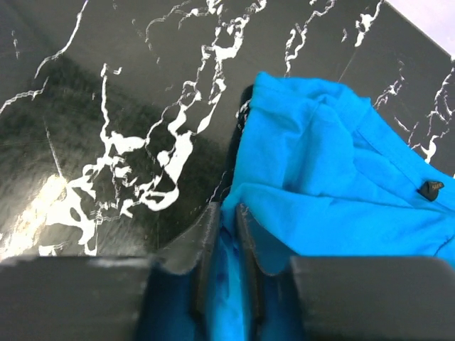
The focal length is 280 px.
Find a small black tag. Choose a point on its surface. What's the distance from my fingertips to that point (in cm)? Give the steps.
Where the fingertips would meet: pixel (227, 209), depth ≈ 14.9 cm
Small black tag: pixel (430, 188), depth ≈ 20.0 cm
Ahead = object depth − fingertip depth = 20.0 − 14.9 = 5.1 cm
Right of the fingertips ≈ 14.7 cm
Down from the fingertips ≈ -0.8 cm
Straight-line distance = √(ahead² + right² + down²) = √(5.1² + 14.7² + (-0.8)²) = 15.6 cm
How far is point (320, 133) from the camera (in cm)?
16.3
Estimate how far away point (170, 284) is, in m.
0.045
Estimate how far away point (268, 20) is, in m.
0.185
